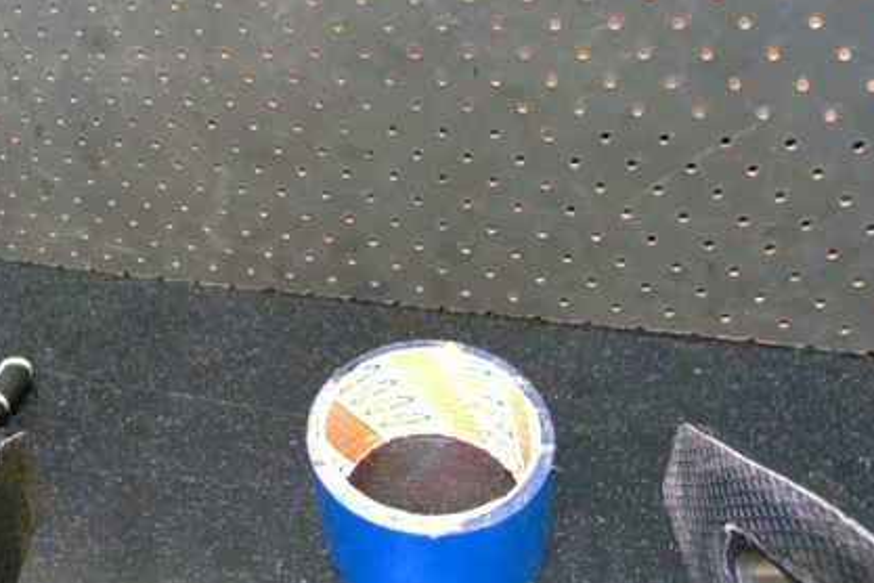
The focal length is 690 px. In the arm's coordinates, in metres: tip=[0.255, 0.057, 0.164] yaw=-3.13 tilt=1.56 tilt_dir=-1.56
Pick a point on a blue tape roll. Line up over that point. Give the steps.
Blue tape roll: at (430, 462)
Spot straight below the gripper: below the image
Offset right in the image: about 0.020 m
Offset up in the image: about 0.139 m
Image right, in the arm's axes = (cos(yaw), sin(yaw)) = (cos(-3.13), sin(-3.13)) = (-1.000, -0.012)
Image up, in the arm's axes = (-sin(yaw), cos(yaw)) = (0.012, -1.000)
Move = offset right * image right + offset up * image up = 0.020 * (-1.000, -0.012) + 0.139 * (0.012, -1.000) = (-0.018, -0.139) m
Goal = tip + move = (0.255, 0.057) + (-0.018, -0.139) = (0.237, -0.082) m
Distance to move = sqrt((-0.018)^2 + (-0.139)^2) = 0.140 m
Lined up already (within 0.02 m)? 0.140 >= 0.02, so no
